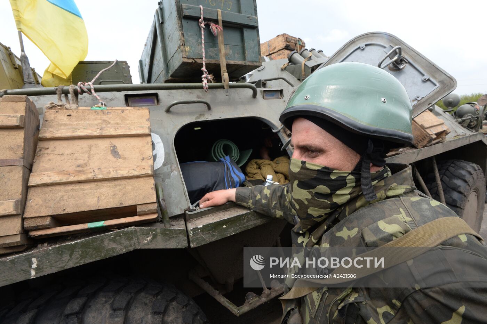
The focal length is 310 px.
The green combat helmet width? About 0.271 m.
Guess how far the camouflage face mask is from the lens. About 0.681 m.
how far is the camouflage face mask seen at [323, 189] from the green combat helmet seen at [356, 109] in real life About 0.187 m.
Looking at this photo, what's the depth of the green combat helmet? About 0.653 m.
